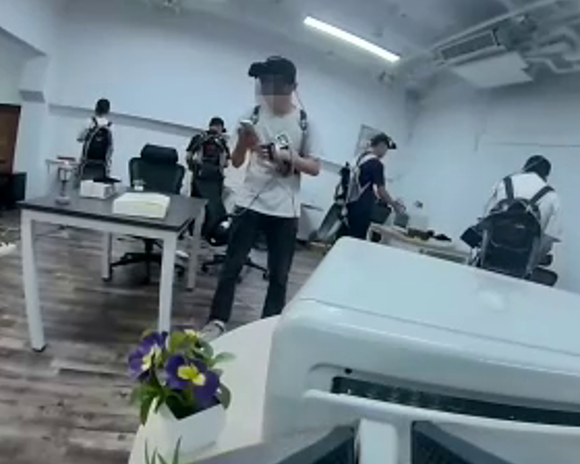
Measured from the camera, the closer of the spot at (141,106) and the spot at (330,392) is the spot at (330,392).
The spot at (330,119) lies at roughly 4.80 m from the camera.
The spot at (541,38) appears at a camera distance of 2.23 m.
